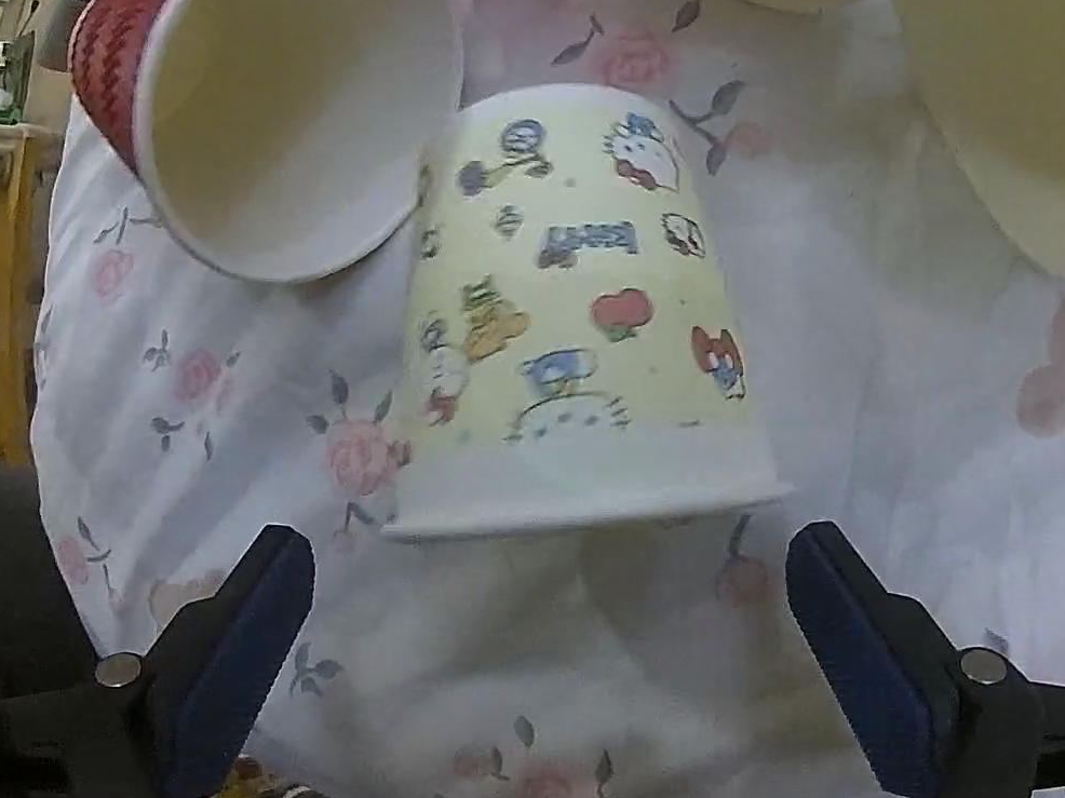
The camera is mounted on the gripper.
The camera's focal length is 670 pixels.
To drag the red ribbed cup seen at (273, 88) away from the cartoon cup seen at (576, 314), should I pull it rightward in the picture?

No

If I nudge the cartoon cup seen at (576, 314) away from the red ribbed cup seen at (273, 88), which way does it travel in the photo, left or right?

Right

Does `assert z(the cartoon cup seen at (576, 314)) >= z(the red ribbed cup seen at (273, 88))` pass, with z the distance along the camera's optical axis?

No

Should the photographer's focus distance for the cartoon cup seen at (576, 314) be set nearer or farther compared with that for the red ribbed cup seen at (273, 88)?

Nearer

